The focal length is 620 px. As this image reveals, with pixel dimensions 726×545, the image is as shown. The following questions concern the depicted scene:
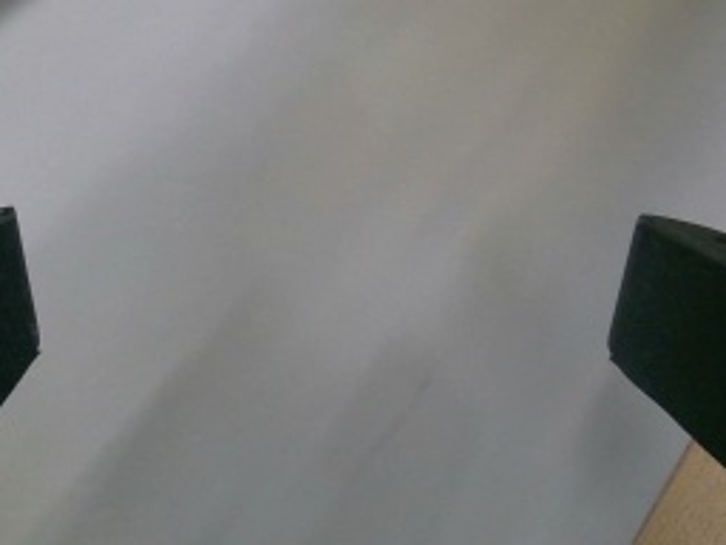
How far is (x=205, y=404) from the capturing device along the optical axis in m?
0.124

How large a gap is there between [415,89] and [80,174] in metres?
0.089

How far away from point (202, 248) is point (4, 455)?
0.060m

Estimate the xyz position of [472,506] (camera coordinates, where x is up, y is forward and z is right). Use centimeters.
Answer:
(-4.3, 11.9, 2.0)

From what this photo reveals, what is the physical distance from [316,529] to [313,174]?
3.13 inches

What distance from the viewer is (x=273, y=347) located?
0.130 metres

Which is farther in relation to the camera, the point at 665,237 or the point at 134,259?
the point at 134,259

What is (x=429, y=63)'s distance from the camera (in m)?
0.166

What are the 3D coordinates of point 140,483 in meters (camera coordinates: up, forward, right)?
(-0.041, 0.116, -0.044)

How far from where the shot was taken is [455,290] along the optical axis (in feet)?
0.452

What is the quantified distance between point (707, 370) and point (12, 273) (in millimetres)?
94

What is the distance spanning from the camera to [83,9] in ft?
0.563

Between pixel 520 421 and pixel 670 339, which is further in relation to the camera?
pixel 520 421

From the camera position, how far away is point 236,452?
12.0 cm

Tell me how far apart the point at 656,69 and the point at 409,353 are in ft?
0.331

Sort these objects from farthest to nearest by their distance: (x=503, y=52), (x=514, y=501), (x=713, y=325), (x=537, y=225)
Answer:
(x=503, y=52)
(x=537, y=225)
(x=514, y=501)
(x=713, y=325)

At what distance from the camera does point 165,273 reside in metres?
0.136

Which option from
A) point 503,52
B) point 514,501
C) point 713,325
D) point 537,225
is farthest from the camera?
point 503,52

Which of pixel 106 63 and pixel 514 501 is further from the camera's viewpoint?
pixel 106 63

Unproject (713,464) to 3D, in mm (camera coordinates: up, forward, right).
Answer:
(-35, 125, 64)

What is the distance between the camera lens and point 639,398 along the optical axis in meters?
0.129

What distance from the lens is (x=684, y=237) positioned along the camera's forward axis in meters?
0.083
